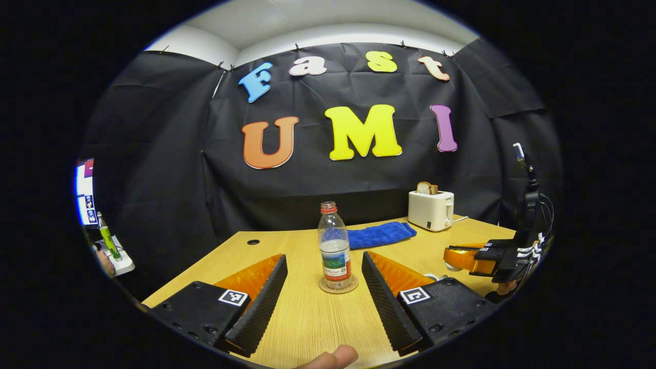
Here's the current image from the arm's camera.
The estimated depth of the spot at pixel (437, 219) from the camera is 487 millimeters.
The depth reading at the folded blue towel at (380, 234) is 514 millimeters.
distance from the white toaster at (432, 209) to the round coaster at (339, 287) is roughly 456 millimeters
